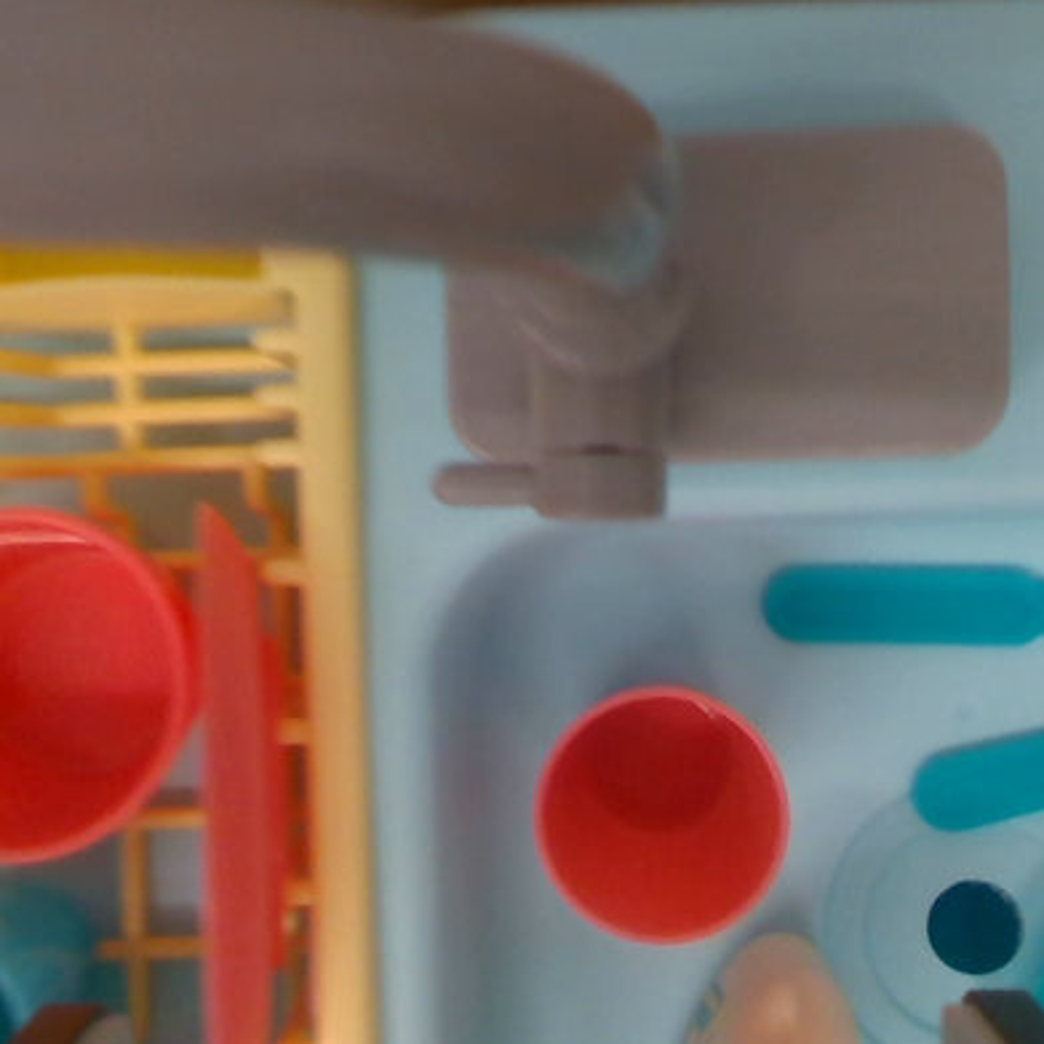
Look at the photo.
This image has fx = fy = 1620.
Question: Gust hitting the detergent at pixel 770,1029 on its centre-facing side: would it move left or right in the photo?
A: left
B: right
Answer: B

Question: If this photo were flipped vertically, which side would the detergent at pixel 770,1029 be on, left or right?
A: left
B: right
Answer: B

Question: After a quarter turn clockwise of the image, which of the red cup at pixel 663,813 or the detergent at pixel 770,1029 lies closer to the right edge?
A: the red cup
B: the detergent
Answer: A

